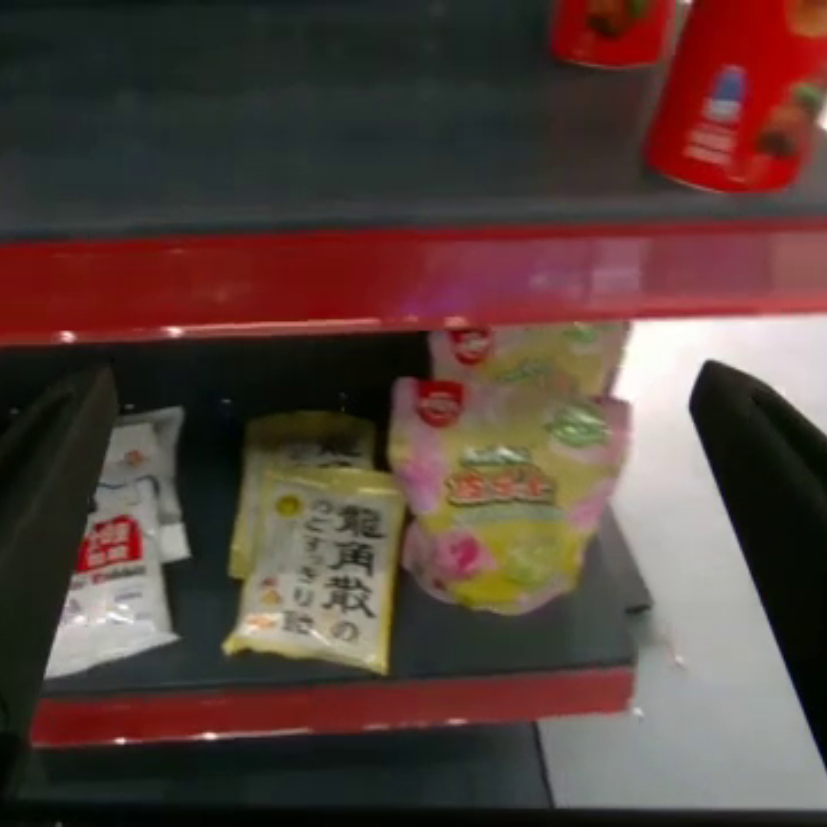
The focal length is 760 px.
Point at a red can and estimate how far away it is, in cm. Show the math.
Position in the image: (759, 93)
Opposite edges: (675, 58), (823, 108)
Apparent size = √((823 − 675)² + (108 − 58)²) = 156 px
Actual size ≈ 5.9 cm
Distance from the camera = focal length × actual size ÷ apparent size = 760 × 5.9 ÷ 156 = 28.7 cm
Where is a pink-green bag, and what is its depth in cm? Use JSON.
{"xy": [504, 497], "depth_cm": 58.2}
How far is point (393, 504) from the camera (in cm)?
70.3
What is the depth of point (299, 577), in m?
0.642
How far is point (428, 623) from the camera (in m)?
0.644
